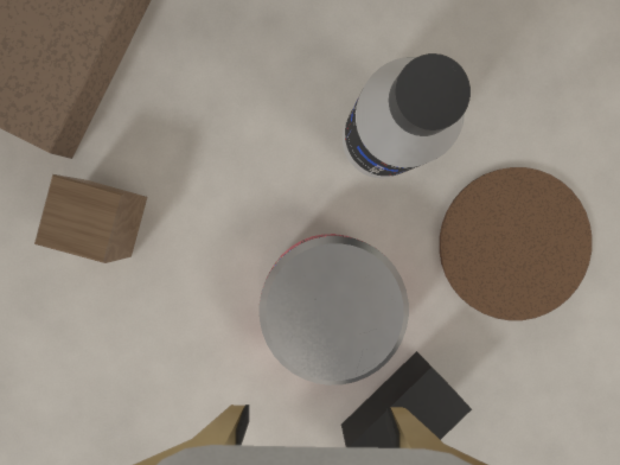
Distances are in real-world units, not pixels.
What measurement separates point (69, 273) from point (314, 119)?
0.592ft

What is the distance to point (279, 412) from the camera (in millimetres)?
277

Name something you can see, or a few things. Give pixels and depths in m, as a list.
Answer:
- bottle [407, 115]: 0.170 m
- block [410, 394]: 0.248 m
- cube [90, 220]: 0.231 m
- coaster [516, 243]: 0.274 m
- box [46, 40]: 0.239 m
- can [333, 310]: 0.240 m

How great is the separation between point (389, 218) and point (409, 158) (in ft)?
0.265

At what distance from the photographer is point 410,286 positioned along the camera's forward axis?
0.277 m

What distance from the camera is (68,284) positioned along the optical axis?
0.270 metres

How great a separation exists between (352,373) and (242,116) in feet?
0.546

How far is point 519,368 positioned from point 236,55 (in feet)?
0.883

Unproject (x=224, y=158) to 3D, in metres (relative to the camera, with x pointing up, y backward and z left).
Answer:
(0.046, -0.270, 0.053)

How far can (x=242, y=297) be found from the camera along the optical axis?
0.274 metres

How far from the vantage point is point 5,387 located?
10.67 inches

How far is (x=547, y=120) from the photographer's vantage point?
0.275 m

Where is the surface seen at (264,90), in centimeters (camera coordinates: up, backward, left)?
(8.8, -26.9, 2.8)

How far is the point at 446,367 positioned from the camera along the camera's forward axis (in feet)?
0.917

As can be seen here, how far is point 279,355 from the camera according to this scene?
241mm
